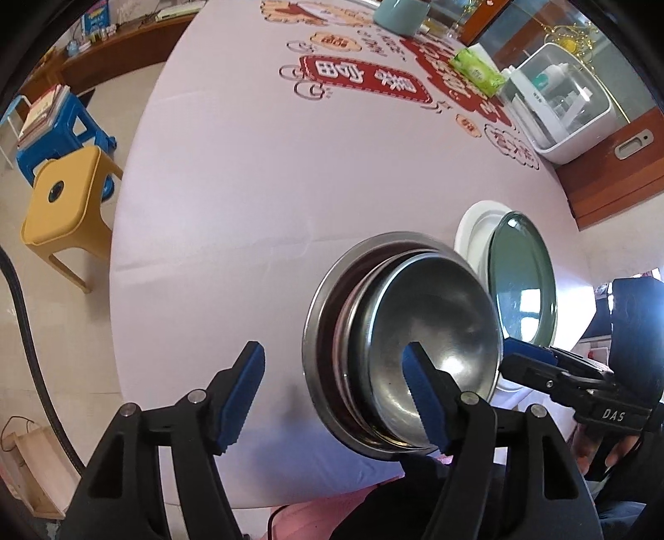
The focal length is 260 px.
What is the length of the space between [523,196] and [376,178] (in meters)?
0.302

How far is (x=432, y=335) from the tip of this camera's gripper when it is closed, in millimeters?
64

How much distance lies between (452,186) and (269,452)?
0.326 metres

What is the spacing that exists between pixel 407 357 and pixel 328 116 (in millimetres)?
251

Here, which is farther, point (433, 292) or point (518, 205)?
point (518, 205)

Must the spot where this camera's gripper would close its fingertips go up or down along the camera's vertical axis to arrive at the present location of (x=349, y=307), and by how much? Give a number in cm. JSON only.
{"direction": "up", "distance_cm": 2.2}

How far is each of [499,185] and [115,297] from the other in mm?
477

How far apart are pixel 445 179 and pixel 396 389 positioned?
0.247 metres

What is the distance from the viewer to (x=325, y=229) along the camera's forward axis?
20.5 cm

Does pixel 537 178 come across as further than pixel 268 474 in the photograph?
Yes

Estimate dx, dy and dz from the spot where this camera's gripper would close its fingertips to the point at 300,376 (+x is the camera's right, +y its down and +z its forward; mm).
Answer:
(-21, 34, 44)

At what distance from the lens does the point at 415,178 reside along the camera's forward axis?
24.8 centimetres

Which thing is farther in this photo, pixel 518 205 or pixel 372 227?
pixel 518 205

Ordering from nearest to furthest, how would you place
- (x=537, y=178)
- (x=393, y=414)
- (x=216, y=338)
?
(x=393, y=414)
(x=216, y=338)
(x=537, y=178)

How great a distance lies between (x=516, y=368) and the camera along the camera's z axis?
0.129 m

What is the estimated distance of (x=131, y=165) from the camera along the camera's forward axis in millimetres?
166

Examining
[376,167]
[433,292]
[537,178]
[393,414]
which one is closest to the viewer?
[393,414]

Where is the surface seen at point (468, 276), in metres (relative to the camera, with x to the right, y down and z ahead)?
(0.089, -0.003, 0.148)

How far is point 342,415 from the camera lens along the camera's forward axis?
11.7 centimetres

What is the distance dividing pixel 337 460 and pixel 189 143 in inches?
12.02

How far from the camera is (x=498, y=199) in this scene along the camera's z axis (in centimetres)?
29.4

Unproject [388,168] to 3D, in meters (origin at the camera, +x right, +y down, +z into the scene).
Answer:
(0.059, -0.116, 0.240)

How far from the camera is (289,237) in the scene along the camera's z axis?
0.640ft

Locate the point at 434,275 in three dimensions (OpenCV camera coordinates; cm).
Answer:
(6.1, -0.4, 14.1)

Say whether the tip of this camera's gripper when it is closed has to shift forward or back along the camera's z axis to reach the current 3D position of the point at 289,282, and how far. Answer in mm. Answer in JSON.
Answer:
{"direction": "forward", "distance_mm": 57}

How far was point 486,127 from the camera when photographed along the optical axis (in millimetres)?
346

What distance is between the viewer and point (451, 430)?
0.202ft
